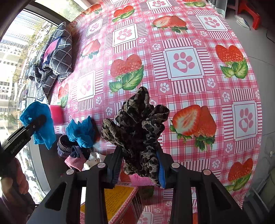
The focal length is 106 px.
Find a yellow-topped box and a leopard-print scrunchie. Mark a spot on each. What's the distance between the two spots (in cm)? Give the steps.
Yellow-topped box: at (120, 194), depth: about 15.7 cm
Leopard-print scrunchie: at (139, 120), depth: about 10.2 cm
Gap in the image plane: about 14.5 cm
Depth gap = 15.7 - 10.2 = 5.5 cm
Straight-line distance = sqrt(gap in the image plane^2 + depth gap^2) = sqrt(14.5^2 + 5.5^2) = 15.5 cm
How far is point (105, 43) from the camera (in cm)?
23.8
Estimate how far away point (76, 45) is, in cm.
28.8
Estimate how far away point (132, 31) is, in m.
0.212
